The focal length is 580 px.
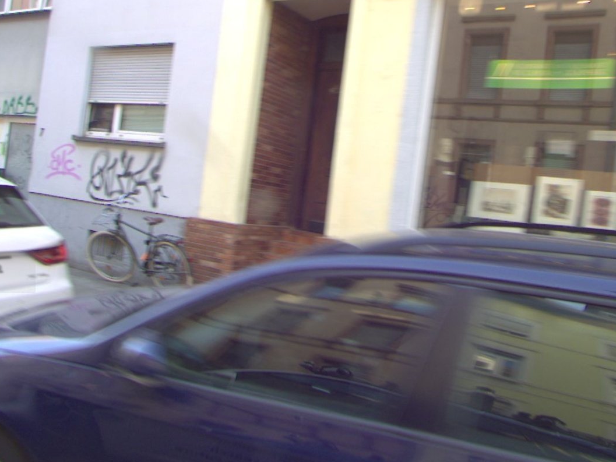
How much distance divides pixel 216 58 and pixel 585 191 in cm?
449

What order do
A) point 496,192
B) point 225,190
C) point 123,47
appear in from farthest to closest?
point 123,47 > point 225,190 > point 496,192

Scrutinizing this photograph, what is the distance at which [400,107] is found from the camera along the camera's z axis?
18.9 ft

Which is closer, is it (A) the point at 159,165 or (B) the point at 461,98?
(A) the point at 159,165

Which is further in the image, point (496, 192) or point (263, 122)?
point (263, 122)

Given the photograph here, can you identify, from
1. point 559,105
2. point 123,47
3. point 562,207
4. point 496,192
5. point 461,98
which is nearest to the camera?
point 562,207

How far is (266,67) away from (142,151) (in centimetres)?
211

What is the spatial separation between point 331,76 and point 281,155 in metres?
1.25

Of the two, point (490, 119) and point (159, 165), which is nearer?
point (159, 165)

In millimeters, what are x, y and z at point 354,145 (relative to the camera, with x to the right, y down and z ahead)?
(490, -865, 6027)

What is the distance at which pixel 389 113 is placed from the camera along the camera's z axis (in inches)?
229

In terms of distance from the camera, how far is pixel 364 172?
596 centimetres

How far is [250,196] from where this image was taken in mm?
6988

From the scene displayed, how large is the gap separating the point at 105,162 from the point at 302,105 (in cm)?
288

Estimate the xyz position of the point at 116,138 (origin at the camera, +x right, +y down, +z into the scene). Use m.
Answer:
(-2.72, -1.26, 8.27)

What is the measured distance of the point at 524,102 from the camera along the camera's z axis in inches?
404

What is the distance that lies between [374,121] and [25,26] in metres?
6.74

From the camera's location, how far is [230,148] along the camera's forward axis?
6933 mm

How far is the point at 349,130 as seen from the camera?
6031 mm

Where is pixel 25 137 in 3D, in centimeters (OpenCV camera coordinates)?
(-458, -146, 949)

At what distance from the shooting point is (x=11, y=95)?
31.3ft

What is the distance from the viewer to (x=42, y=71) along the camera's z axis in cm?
915

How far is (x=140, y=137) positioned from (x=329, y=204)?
9.18ft
